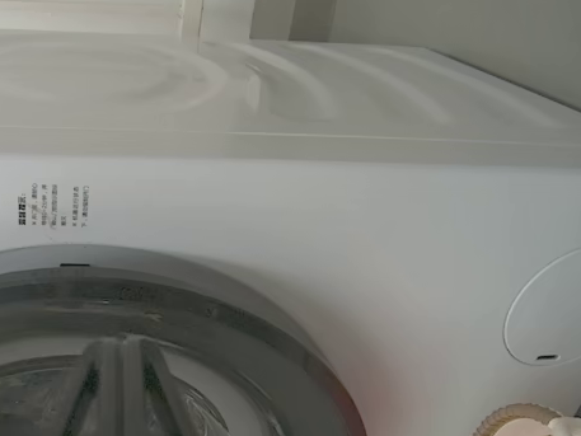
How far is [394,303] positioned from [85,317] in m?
0.22

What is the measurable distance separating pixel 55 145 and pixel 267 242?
0.15m

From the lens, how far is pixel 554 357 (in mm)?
524

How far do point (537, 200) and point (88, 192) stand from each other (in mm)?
287

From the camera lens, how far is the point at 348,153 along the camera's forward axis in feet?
1.37

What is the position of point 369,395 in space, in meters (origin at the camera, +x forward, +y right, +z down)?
(0.496, 0.056, 0.134)

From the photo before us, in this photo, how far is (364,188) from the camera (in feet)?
1.37

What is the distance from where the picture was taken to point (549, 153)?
1.557 feet

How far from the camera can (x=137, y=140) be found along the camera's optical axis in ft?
1.24

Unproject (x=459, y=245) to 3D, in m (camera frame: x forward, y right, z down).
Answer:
(0.460, 0.106, 0.020)

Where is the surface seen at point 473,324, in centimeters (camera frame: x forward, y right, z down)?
(49.3, 12.4, 7.7)

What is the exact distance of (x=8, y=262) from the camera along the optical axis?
0.34 meters

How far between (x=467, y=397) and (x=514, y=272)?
109 millimetres

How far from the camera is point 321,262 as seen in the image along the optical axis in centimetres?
43.3

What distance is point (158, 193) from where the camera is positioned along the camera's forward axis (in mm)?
376

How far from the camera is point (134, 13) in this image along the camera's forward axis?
42.41 inches
